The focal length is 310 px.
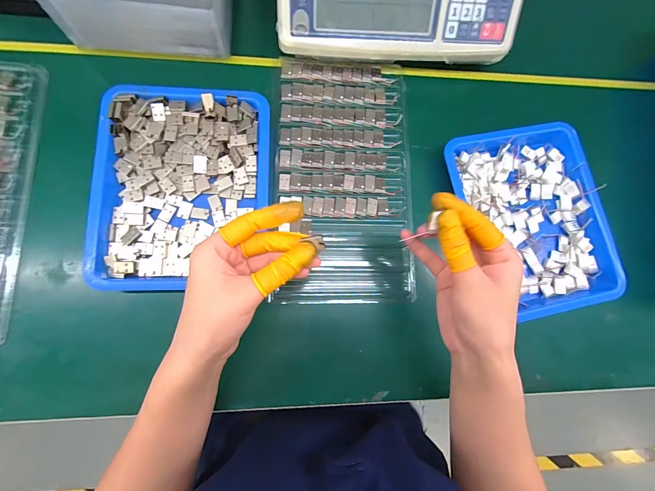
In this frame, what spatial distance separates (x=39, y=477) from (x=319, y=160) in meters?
1.403

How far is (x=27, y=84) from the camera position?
1.115ft

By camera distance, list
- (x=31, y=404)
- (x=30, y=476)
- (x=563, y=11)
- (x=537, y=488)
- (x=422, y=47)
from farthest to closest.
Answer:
1. (x=30, y=476)
2. (x=563, y=11)
3. (x=422, y=47)
4. (x=31, y=404)
5. (x=537, y=488)

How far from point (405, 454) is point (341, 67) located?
412 mm

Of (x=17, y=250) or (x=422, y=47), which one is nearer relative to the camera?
(x=17, y=250)

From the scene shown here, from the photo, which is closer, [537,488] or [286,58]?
[537,488]

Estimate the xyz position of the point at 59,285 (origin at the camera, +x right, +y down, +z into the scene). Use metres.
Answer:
(-0.275, 0.041, 0.321)

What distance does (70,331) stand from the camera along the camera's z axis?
0.317m

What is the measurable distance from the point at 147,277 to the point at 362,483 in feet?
0.876

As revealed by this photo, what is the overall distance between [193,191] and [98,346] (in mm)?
186

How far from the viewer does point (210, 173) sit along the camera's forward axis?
0.341 m

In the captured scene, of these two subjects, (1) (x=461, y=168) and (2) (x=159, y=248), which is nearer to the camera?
(2) (x=159, y=248)

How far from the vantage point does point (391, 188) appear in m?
0.364

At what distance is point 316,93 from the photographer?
0.374 metres

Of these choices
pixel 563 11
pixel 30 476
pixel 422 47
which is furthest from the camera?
pixel 30 476

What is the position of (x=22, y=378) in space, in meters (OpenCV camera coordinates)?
(-0.293, 0.128, 0.301)

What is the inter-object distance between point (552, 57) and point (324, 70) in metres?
0.418

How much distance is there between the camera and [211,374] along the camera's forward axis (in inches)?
9.47

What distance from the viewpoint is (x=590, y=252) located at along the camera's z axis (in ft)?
1.228

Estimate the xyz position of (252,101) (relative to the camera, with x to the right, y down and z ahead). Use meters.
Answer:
(-0.083, -0.158, 0.343)

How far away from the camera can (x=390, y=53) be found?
1.214 feet

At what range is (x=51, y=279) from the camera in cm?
32.0

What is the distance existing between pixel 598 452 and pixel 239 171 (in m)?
1.587
